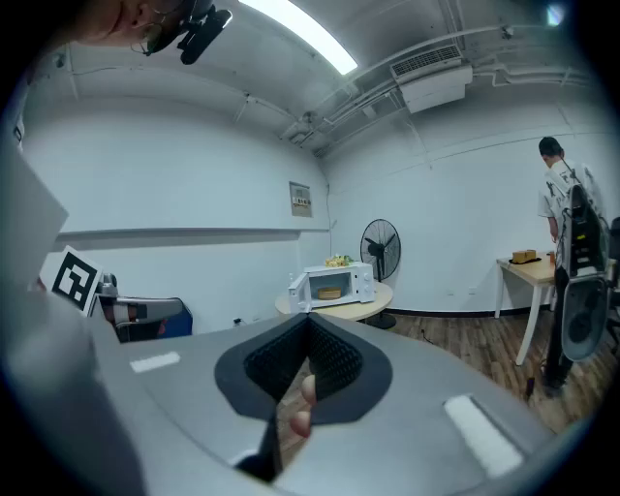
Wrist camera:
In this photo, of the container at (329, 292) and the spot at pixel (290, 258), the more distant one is the spot at pixel (290, 258).
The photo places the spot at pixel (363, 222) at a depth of 2.23 m.
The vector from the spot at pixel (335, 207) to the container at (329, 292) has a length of 1.90 m.
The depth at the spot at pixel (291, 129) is 1.85 m.
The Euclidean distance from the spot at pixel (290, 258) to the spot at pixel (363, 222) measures 1.27 m.
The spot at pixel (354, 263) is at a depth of 1.06 m.
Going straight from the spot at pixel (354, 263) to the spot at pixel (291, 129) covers 2.09 m.
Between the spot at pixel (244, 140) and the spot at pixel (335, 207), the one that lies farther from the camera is the spot at pixel (335, 207).
